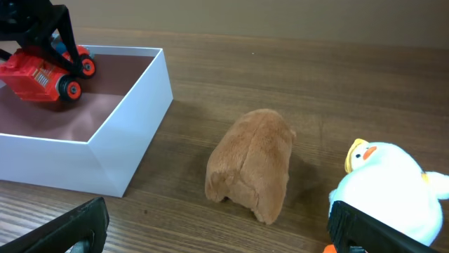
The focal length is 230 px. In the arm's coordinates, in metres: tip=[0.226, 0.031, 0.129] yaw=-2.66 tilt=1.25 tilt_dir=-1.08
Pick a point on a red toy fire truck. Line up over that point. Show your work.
Red toy fire truck: at (41, 83)
Where the gripper would land: below the picture
Gap right in the picture ≈ -0.211 m
Gap up in the picture ≈ 0.173 m
Picture right, in the arm's axes = (cos(yaw), sin(yaw)) = (cos(-2.66), sin(-2.66)) = (-0.886, -0.463)
Picture up, in the arm's axes = (-sin(yaw), cos(yaw)) = (0.463, -0.886)
Move = gap right · picture right + gap up · picture up = -0.211 · (-0.886, -0.463) + 0.173 · (0.463, -0.886) = (0.267, -0.056) m
Target = tip + move = (0.226, 0.031) + (0.267, -0.056) = (0.493, -0.025) m
Distance to move = √(0.267² + (-0.056)²) = 0.273 m
Lined up to begin with (within 0.02 m)? 0.273 ≥ 0.02, so no
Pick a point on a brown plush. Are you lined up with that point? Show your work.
Brown plush: at (247, 174)
Where the gripper would land: below the picture
Gap right in the picture ≈ 0.019 m
Gap up in the picture ≈ 0.069 m
Picture right, in the arm's axes = (cos(yaw), sin(yaw)) = (cos(-2.66), sin(-2.66)) = (-0.886, -0.463)
Picture up, in the arm's axes = (-sin(yaw), cos(yaw)) = (0.463, -0.886)
Move = gap right · picture right + gap up · picture up = 0.019 · (-0.886, -0.463) + 0.069 · (0.463, -0.886) = (0.015, -0.070) m
Target = tip + move = (0.226, 0.031) + (0.015, -0.070) = (0.241, -0.039) m
Distance to move = √(0.015² + (-0.070)²) = 0.072 m
Lined up (within 0.02 m)? 0.072 ≥ 0.02, so no
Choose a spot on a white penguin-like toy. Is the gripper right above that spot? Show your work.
White penguin-like toy: at (395, 192)
Where the gripper would land: below the picture
Gap right in the picture ≈ 0.129 m
Gap up in the picture ≈ 0.046 m
Picture right, in the arm's axes = (cos(yaw), sin(yaw)) = (cos(-2.66), sin(-2.66)) = (-0.886, -0.463)
Picture up, in the arm's axes = (-sin(yaw), cos(yaw)) = (0.463, -0.886)
Move = gap right · picture right + gap up · picture up = 0.129 · (-0.886, -0.463) + 0.046 · (0.463, -0.886) = (-0.093, -0.100) m
Target = tip + move = (0.226, 0.031) + (-0.093, -0.100) = (0.133, -0.069) m
Distance to move = √((-0.093)² + (-0.100)²) = 0.137 m
Lined up (within 0.02 m)? 0.137 ≥ 0.02, so no
